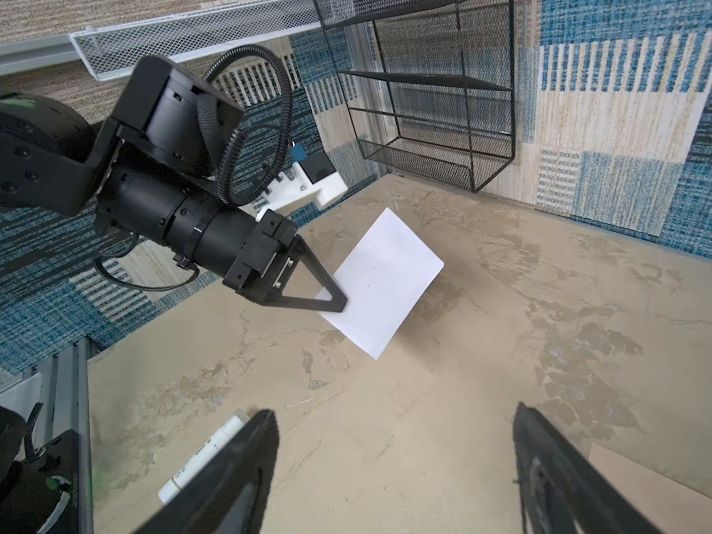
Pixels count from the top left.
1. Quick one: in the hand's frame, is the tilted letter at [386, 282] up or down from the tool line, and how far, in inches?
down: 3.2 in
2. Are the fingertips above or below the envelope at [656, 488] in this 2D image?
above
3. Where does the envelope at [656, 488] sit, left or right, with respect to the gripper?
right
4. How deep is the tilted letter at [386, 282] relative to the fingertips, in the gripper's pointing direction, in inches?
approximately 8.3 in
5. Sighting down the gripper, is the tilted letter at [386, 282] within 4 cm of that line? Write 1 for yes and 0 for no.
0
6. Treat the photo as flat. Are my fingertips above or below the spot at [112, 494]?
above
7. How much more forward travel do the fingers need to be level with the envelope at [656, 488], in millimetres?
approximately 86 mm
